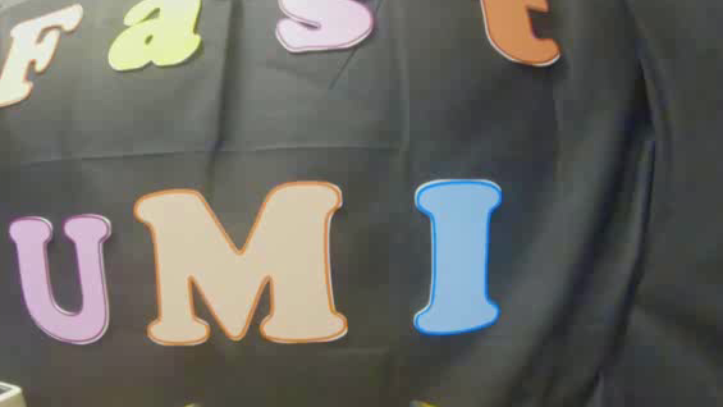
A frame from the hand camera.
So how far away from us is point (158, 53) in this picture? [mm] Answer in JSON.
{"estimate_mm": 731}

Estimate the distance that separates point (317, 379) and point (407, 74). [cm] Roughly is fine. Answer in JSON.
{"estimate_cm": 67}

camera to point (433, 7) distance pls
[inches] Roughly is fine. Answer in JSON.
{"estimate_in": 31}

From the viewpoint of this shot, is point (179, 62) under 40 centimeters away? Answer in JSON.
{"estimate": false}

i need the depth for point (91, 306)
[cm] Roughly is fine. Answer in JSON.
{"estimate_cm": 65}

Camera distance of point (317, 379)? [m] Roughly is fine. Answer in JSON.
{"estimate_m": 0.68}

